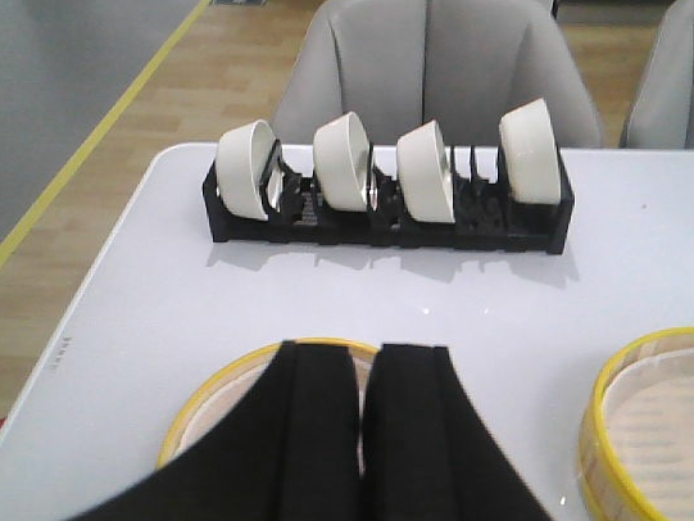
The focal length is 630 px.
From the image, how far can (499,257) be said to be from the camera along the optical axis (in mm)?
706

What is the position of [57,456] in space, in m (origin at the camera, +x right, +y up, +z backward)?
(-0.240, -0.162, -0.537)

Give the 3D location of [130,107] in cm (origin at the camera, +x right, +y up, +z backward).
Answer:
(-93.6, 66.3, -274.8)

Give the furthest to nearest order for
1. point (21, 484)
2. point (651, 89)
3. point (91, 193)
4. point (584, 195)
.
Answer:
point (91, 193) > point (651, 89) > point (584, 195) > point (21, 484)

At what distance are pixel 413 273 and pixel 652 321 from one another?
0.801 ft

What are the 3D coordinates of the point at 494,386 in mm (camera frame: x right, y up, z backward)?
(134, -115, -573)

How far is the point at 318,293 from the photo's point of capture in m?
0.672

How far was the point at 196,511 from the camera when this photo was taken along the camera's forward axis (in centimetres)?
6.9

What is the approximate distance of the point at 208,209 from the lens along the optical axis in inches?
28.00

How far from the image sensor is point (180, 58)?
3.143 metres

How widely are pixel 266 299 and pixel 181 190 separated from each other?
24.1 cm

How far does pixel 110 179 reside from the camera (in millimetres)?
2303

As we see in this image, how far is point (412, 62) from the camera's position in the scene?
98.2cm

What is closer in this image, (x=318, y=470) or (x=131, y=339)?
(x=318, y=470)

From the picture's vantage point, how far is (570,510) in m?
0.482

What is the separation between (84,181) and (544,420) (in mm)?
2126

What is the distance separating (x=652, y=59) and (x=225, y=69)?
2.403m

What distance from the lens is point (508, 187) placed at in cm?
70.2

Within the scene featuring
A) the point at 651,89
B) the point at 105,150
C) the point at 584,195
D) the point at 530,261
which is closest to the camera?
the point at 530,261

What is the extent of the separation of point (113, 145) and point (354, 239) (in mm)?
2036

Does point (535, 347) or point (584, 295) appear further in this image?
point (584, 295)

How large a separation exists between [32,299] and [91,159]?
2.532 ft

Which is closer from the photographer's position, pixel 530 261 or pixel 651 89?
pixel 530 261
